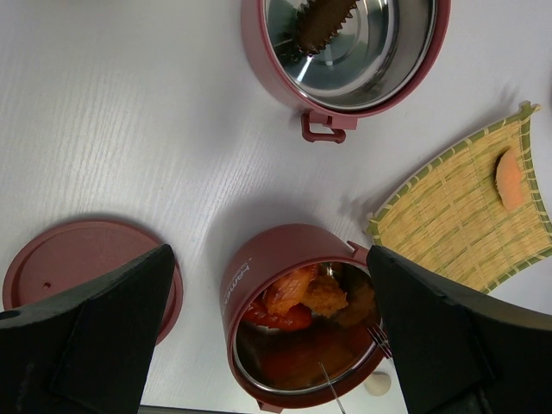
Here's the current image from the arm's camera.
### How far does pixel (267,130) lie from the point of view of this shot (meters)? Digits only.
0.302

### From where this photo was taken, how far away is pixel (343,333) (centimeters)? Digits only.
33.3

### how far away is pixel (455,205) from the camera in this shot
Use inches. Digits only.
15.0

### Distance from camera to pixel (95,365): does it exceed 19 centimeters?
no

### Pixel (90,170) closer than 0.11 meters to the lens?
no

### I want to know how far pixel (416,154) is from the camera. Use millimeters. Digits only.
351

